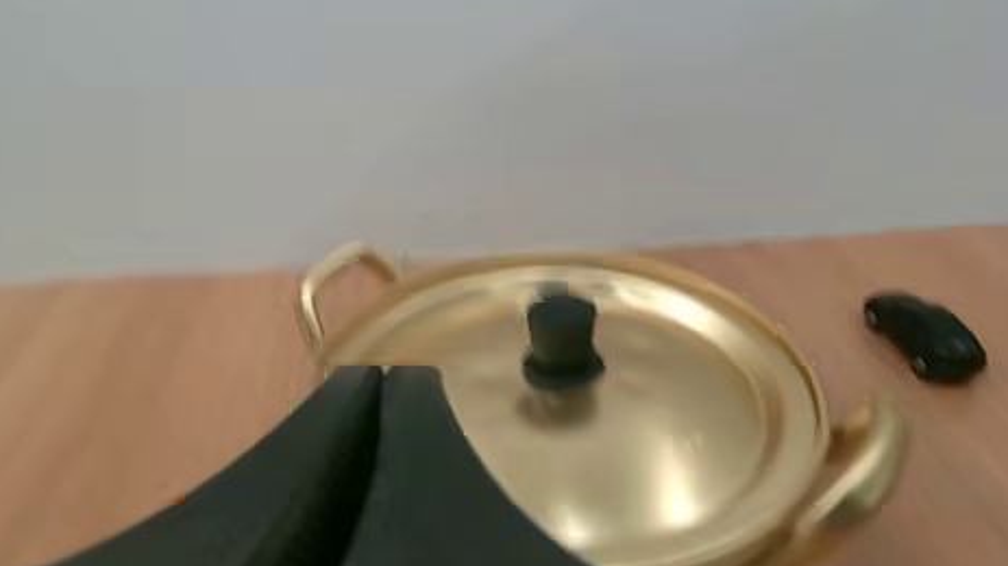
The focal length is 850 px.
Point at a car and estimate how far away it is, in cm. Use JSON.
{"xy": [926, 334], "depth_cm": 39.7}
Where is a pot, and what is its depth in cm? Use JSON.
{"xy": [638, 421], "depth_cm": 26.5}
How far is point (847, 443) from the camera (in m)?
0.240
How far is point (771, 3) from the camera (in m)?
0.464
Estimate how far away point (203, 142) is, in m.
0.479
